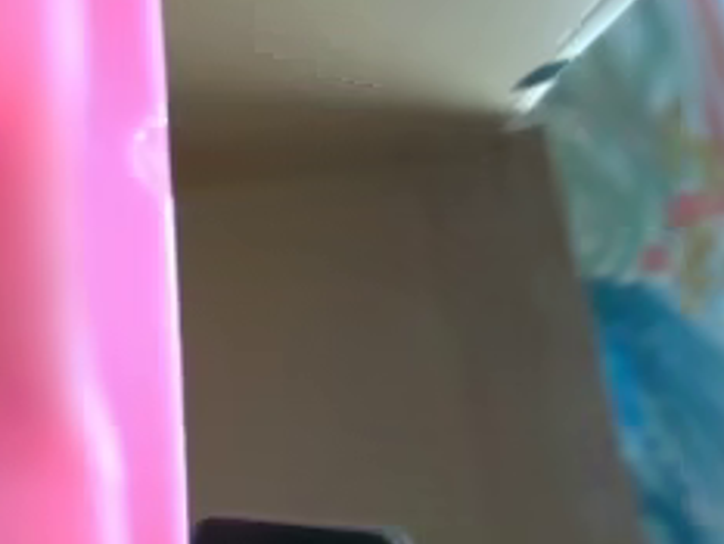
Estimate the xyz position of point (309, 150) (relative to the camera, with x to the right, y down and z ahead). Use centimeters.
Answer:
(-5.5, -11.9, 99.9)

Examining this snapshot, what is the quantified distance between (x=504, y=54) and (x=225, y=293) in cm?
32.4

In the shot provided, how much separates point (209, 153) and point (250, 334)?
0.566 ft

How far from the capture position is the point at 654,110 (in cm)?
297.0

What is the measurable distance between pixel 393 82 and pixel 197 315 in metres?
0.272

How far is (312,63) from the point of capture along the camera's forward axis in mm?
830

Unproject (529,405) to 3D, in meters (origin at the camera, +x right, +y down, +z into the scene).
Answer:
(0.155, 0.128, 1.002)

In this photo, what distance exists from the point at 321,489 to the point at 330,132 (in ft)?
1.095

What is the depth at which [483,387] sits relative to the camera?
99.7 centimetres

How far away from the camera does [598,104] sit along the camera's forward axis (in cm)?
295.8

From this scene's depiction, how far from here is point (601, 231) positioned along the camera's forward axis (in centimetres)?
285.2

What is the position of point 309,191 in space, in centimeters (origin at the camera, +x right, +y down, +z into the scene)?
(-5.5, -7.8, 98.9)

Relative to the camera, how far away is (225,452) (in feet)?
2.953

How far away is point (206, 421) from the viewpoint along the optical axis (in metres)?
0.901

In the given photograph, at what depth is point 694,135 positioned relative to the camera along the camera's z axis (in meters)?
2.960

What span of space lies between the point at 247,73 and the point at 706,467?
216.8cm

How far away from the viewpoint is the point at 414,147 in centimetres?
103.8

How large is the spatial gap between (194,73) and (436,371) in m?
0.377
